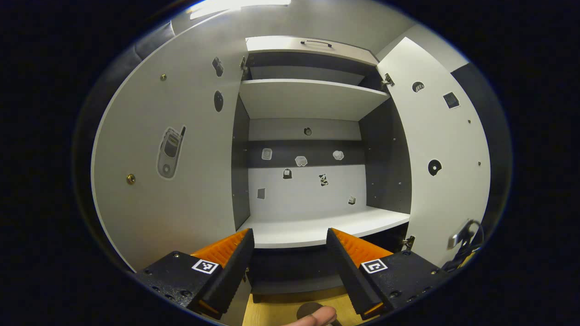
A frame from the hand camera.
The 3D distance between the point at (215, 72) and the point at (404, 173) comes to 52.3 cm.
The distance from the point at (307, 203) to the point at (178, 125) is 51.4 cm.
The camera is separated from the point at (235, 120) by 36.0 cm.
The estimated depth of the point at (307, 203) from the camera is 53.8 cm.
From where the picture was taken, the point at (215, 72) is about 16.0 cm away.
The offset in depth of the point at (404, 173) relative to the point at (178, 125) is 23.9 cm.
As far as I can tell, the point at (382, 81) is 35.2 cm from the camera.
